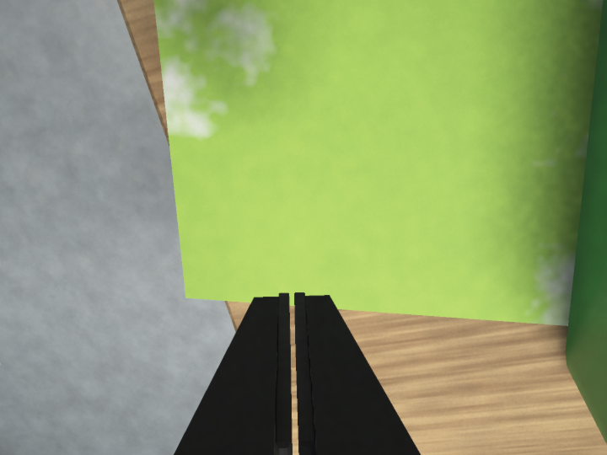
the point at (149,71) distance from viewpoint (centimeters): 15.0
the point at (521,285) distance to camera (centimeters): 15.9
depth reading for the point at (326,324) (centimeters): 8.3
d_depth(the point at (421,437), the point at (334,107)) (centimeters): 4.2
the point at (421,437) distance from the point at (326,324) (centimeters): 12.8
